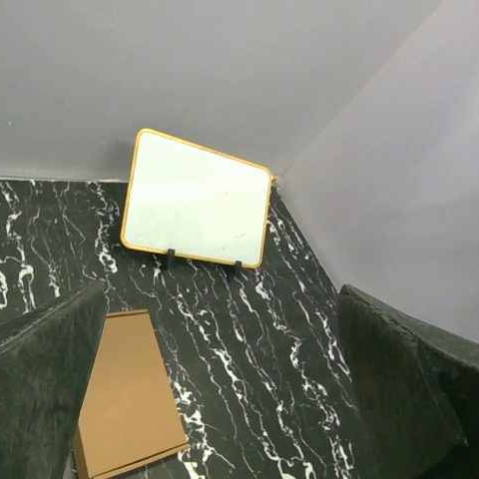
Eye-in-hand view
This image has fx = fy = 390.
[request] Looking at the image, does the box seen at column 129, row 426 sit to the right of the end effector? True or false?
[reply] false
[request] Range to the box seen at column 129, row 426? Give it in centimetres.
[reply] 48.8 cm
